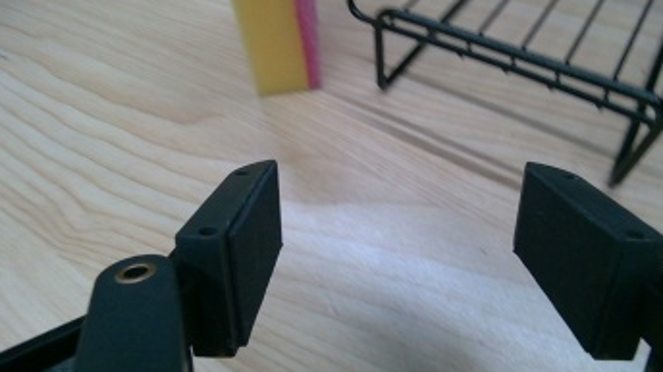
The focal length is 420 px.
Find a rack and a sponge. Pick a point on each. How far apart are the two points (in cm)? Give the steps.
Rack: pixel (554, 41), depth ≈ 22.1 cm
Sponge: pixel (268, 20), depth ≈ 17.0 cm
Difference in the image plane ≈ 13.9 cm
Depth difference = 22.1 - 17.0 = 5.1 cm
Total distance = sqrt(difference in the image plane^2 + depth difference^2) = sqrt(13.9^2 + 5.1^2) = 14.8 cm
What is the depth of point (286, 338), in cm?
13.5
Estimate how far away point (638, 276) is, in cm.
7.0
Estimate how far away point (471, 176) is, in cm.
17.0
